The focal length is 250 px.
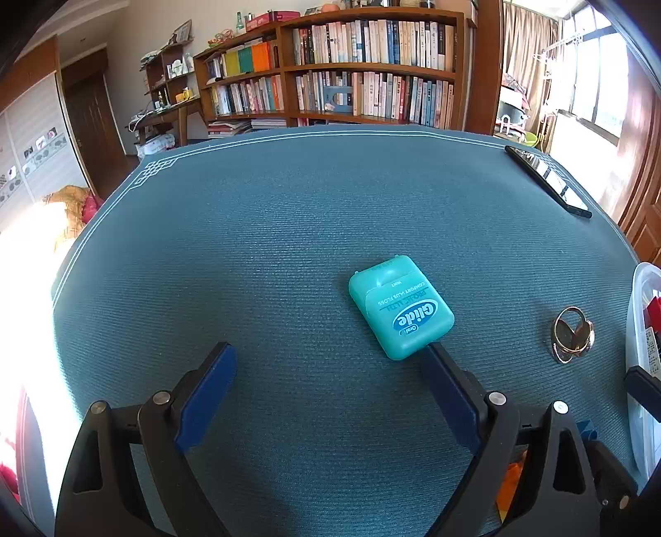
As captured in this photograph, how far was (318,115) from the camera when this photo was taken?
1039mm

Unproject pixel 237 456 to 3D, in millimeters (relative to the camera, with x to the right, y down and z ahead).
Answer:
(-39, 80, 86)

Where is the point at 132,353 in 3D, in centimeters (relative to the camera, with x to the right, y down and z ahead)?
(-11.9, 4.8, 11.7)

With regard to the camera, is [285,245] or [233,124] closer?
[285,245]

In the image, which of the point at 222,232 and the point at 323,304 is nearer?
the point at 323,304

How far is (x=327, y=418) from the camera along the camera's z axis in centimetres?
9.8

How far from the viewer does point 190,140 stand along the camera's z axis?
1.584m

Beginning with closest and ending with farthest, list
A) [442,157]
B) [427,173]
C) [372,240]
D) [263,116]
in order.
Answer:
1. [372,240]
2. [427,173]
3. [442,157]
4. [263,116]

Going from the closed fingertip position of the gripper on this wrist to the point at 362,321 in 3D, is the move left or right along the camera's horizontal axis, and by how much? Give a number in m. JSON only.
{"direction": "right", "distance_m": 0.019}

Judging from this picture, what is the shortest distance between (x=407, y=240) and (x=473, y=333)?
0.077 metres

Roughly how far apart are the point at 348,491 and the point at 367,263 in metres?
0.126

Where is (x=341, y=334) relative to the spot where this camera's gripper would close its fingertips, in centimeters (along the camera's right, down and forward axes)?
(0.8, -0.5, -0.5)

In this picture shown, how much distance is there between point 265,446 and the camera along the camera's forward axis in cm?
9.0

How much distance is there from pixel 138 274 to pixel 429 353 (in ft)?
0.673

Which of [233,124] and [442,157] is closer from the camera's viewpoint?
[442,157]

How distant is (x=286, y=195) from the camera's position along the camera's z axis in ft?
0.690

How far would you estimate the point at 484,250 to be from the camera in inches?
6.17

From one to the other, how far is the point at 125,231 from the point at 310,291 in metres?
0.216

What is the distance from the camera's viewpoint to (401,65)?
691 mm

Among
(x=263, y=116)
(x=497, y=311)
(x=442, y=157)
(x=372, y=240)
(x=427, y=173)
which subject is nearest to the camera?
(x=497, y=311)

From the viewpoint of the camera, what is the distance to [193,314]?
0.446 feet

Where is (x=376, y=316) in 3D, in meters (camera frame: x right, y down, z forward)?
(0.024, 0.019, 0.116)

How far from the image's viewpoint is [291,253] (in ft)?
0.536

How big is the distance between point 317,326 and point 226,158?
26.3 centimetres

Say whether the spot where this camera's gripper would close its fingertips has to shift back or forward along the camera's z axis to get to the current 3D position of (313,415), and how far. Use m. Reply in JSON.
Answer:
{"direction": "back", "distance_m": 0.031}

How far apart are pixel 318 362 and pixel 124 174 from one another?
3.934 metres

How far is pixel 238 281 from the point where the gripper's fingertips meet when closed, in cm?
6.6
